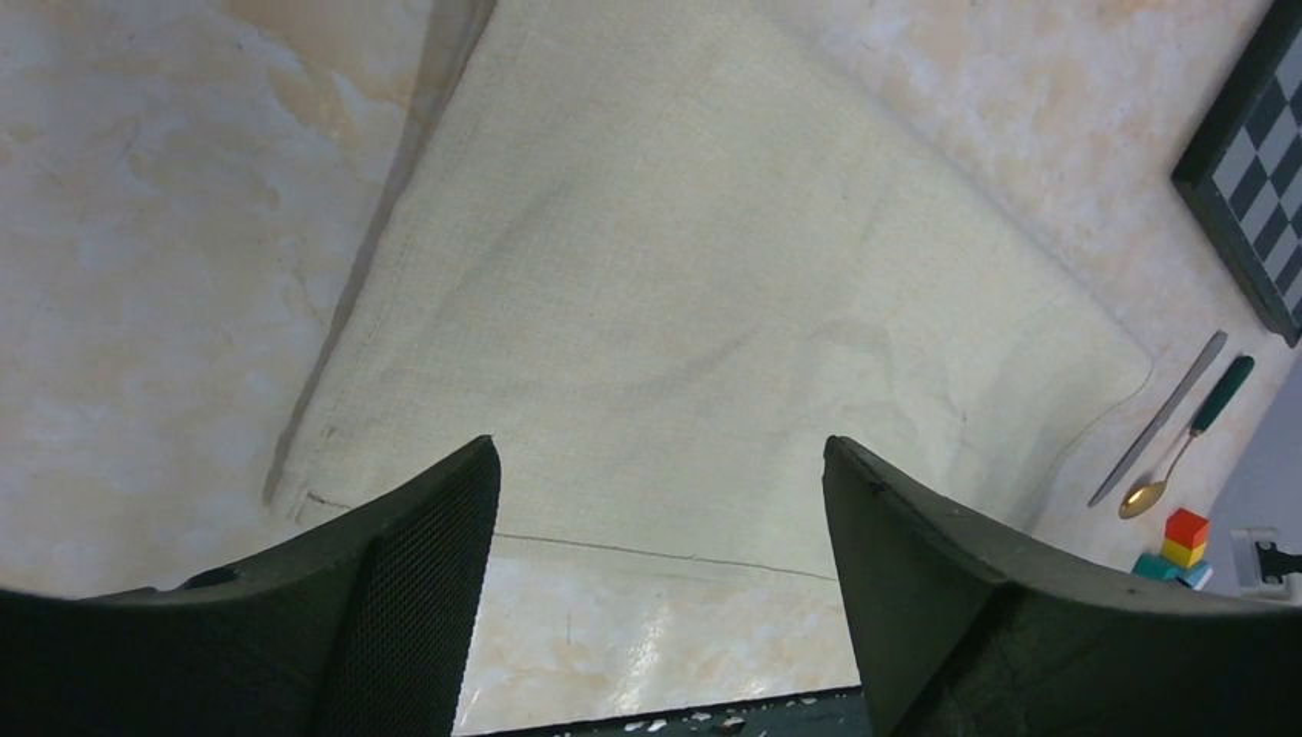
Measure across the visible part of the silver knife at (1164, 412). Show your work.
True size: about 18.2 cm
Edge pixels: (1095, 504), (1224, 333)
Apparent size = sqrt((1224 - 1095)^2 + (504 - 333)^2) = 214 px
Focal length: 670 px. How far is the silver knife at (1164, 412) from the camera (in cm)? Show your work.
Distance = focal length * true size / apparent size = 670 * 18.2 / 214 = 57.0 cm
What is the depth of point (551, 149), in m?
0.233
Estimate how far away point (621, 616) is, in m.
0.331
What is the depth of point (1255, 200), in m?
0.461
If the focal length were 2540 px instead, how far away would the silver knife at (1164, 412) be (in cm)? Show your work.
Distance = focal length * true size / apparent size = 2540 * 18.2 / 214 = 216.0 cm
